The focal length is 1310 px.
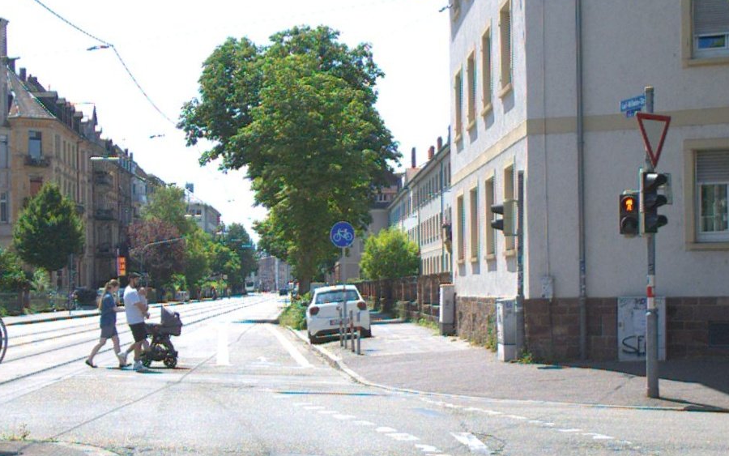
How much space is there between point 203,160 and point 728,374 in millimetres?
47528

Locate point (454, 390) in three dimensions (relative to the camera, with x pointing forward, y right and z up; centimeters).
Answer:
(2025, 139, -241)

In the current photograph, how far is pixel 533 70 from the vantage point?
23.5 metres

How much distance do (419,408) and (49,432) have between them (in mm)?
5339

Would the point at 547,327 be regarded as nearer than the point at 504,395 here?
No

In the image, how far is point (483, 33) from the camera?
2889cm

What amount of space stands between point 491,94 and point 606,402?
11.8 meters

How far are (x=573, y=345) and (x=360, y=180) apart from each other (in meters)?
30.5

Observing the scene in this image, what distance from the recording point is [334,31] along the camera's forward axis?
64.4 meters

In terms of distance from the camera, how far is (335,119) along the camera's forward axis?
52.7m

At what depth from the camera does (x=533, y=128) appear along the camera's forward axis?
2348 cm

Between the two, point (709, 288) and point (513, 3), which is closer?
point (709, 288)

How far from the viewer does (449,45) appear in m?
35.5

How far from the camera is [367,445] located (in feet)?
41.8

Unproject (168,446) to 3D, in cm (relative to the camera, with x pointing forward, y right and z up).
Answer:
(1224, -186, -197)

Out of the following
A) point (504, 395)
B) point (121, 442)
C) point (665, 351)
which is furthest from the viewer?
point (665, 351)

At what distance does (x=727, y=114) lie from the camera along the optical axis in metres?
22.5

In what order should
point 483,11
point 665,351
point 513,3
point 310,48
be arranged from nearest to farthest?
1. point 665,351
2. point 513,3
3. point 483,11
4. point 310,48

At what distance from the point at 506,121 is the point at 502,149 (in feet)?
2.70

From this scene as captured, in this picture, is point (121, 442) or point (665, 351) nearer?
point (121, 442)

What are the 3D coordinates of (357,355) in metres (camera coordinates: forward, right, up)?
(28.36, -0.16, -2.63)

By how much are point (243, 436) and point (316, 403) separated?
4.20m

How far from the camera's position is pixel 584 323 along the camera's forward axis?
2297 centimetres
